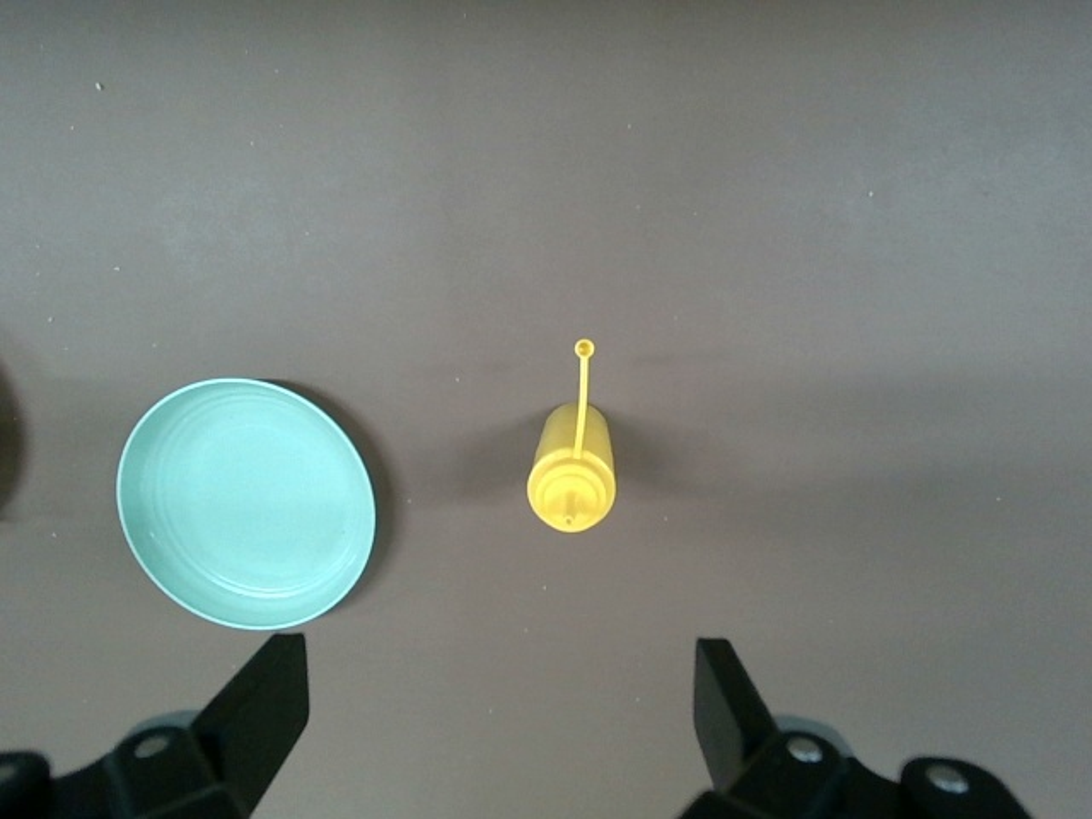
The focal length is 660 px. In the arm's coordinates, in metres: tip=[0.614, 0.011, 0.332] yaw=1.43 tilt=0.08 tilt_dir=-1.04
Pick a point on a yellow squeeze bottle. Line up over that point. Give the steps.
Yellow squeeze bottle: pixel (570, 485)
Where the gripper would land: (548, 465)
Gap right in the picture ~ 0.012 m
Gap up in the picture ~ -0.008 m
Picture right, in the arm's axes = (cos(yaw), sin(yaw)) = (cos(1.43), sin(1.43)) = (0.140, 0.990)
Picture up, in the arm's axes = (-sin(yaw), cos(yaw)) = (-0.990, 0.140)
Move = gap right * picture right + gap up * picture up = 0.012 * (0.140, 0.990) + (-0.008) * (-0.990, 0.140) = (0.010, 0.011) m
New position = tip + move = (0.614, 0.011) + (0.010, 0.011) = (0.624, 0.022) m
Length of the move = sqrt(0.010**2 + 0.011**2) = 0.015 m
Lined up before the move (within 0.02 m)? 0.015 < 0.02, so yes
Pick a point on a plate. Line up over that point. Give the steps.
Plate: pixel (244, 490)
Where the gripper would land: (548, 465)
Gap right in the picture ~ -0.245 m
Gap up in the picture ~ -0.056 m
Picture right, in the arm's axes = (cos(yaw), sin(yaw)) = (cos(1.43), sin(1.43)) = (0.140, 0.990)
Picture up, in the arm's axes = (-sin(yaw), cos(yaw)) = (-0.990, 0.140)
Move = gap right * picture right + gap up * picture up = -0.245 * (0.140, 0.990) + (-0.056) * (-0.990, 0.140) = (0.021, -0.250) m
New position = tip + move = (0.614, 0.011) + (0.021, -0.250) = (0.635, -0.239) m
Length of the move = sqrt(0.021**2 + (-0.250)**2) = 0.251 m
Lined up before the move (within 0.02 m)? 0.251 >= 0.02, so no
